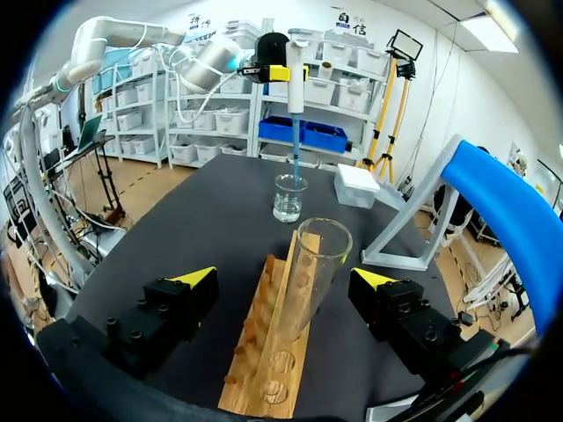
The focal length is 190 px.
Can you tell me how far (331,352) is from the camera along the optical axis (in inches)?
7.07

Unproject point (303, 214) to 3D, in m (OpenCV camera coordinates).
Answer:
(0.043, 0.020, 0.422)

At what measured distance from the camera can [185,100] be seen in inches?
79.84

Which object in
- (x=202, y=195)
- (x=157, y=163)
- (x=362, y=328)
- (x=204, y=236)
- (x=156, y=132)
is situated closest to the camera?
(x=362, y=328)

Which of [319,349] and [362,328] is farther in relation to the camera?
[362,328]

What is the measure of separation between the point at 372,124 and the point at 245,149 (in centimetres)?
151.9

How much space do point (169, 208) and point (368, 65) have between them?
1.805 metres

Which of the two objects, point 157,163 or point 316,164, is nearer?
point 316,164

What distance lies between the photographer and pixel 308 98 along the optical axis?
1436 mm

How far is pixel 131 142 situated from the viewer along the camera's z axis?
2073mm

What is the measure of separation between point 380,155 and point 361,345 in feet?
7.632

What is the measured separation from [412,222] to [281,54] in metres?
0.537

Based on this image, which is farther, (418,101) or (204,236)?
(418,101)

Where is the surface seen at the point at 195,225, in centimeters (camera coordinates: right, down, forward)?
(-18.1, 4.1, 34.4)

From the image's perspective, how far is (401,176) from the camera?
2.144m

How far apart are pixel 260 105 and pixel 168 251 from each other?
166.2 cm

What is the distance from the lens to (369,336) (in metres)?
0.196

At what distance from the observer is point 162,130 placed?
2.097 m

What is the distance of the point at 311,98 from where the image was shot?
142.1cm

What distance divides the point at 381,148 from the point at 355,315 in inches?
89.32

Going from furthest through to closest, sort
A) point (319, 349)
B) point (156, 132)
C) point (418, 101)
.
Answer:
point (156, 132) → point (418, 101) → point (319, 349)

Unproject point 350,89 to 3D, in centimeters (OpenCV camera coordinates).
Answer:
(57.2, -101.8, 132.4)

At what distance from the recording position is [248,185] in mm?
497
